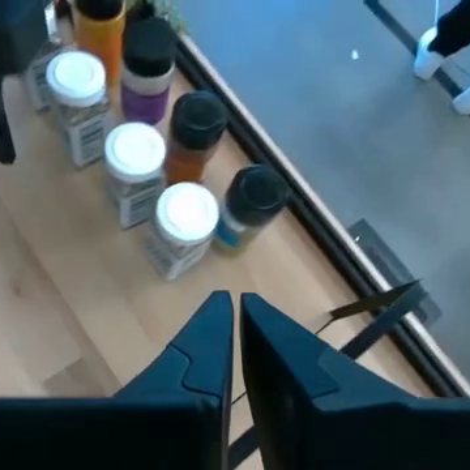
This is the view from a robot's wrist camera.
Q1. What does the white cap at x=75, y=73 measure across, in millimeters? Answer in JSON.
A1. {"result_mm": 44}

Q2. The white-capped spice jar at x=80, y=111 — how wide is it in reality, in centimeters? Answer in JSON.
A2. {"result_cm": 4.7}

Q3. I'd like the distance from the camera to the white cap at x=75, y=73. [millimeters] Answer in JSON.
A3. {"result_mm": 327}

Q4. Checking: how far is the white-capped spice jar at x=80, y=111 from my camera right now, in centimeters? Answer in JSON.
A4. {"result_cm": 34.2}

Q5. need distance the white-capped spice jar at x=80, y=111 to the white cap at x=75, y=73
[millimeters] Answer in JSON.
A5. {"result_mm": 29}

